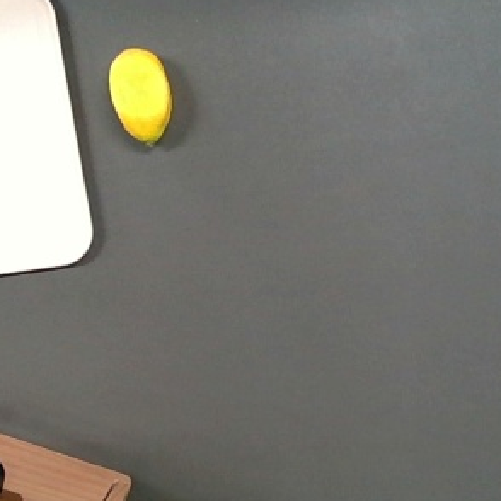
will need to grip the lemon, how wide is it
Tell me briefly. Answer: Just about 54 millimeters.
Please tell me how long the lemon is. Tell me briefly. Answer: I'd say 82 millimeters.
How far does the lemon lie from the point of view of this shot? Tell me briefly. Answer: Close to 599 millimeters.
